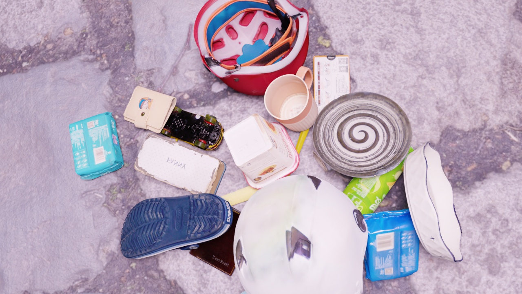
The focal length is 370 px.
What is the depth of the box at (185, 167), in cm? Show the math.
Edge pixels: (140, 149), (220, 182)
Actual size ≈ 17.6 cm
Apparent size = √((220 − 140)² + (182 − 149)²) = 87 px
Depth = focal length × actual size / apparent size = 370 × 17.6 / 87 = 74.9 cm
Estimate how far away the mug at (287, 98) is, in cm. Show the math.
Edge pixels: (300, 66), (300, 131)
Actual size ≈ 12.3 cm
Apparent size = 131 − 66 = 65 px
Depth = focal length × actual size / apparent size = 370 × 12.3 / 65 = 70.0 cm
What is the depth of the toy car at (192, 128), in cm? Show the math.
Edge pixels: (168, 118), (222, 138)
Actual size ≈ 12.1 cm
Apparent size = √((222 − 168)² + (138 − 118)²) = 58 px
Depth = focal length × actual size / apparent size = 370 × 12.1 / 58 = 77.2 cm
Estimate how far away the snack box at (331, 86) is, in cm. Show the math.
Edge pixels: (318, 55), (319, 112)
Actual size ≈ 11.8 cm
Apparent size = √((319 − 318)² + (112 − 55)²) = 57 px
Depth = focal length × actual size / apparent size = 370 × 11.8 / 57 = 76.6 cm
